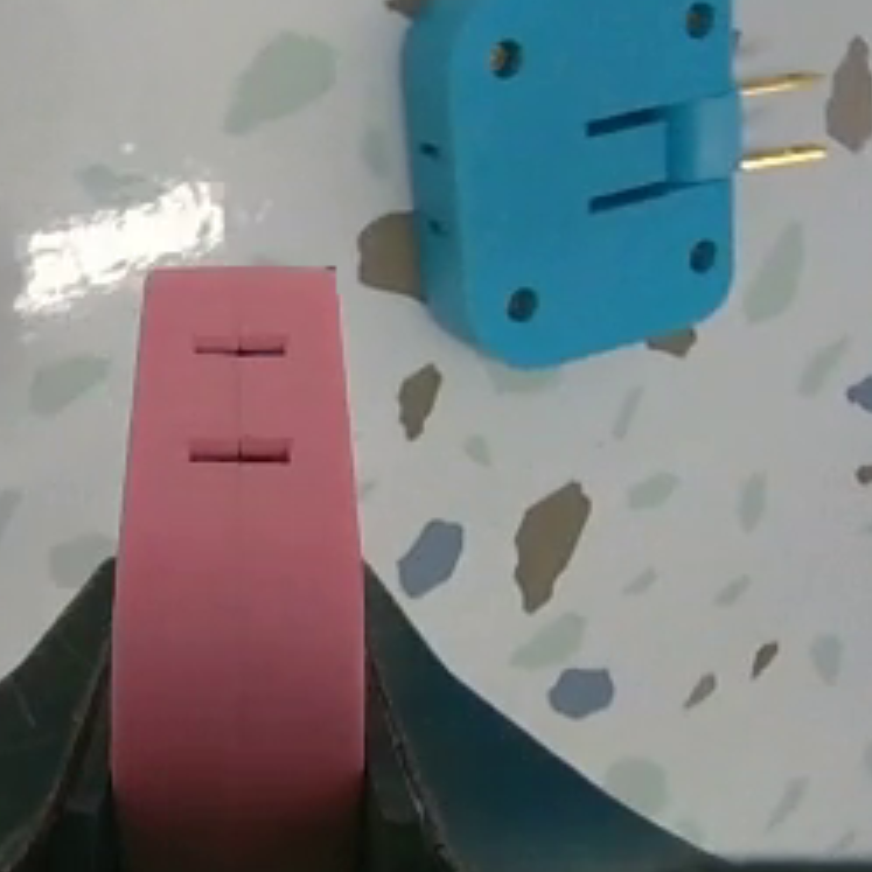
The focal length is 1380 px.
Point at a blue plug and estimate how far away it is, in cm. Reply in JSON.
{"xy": [569, 89], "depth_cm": 21.6}
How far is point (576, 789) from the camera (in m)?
0.081
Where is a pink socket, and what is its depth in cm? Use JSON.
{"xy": [236, 667], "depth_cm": 9.3}
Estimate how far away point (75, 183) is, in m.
0.209
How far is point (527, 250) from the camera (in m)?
0.223
